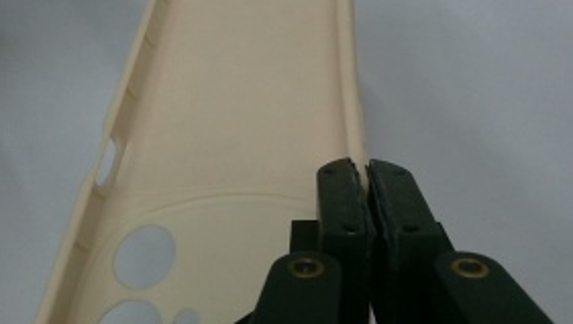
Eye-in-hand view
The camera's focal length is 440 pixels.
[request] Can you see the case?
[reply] yes
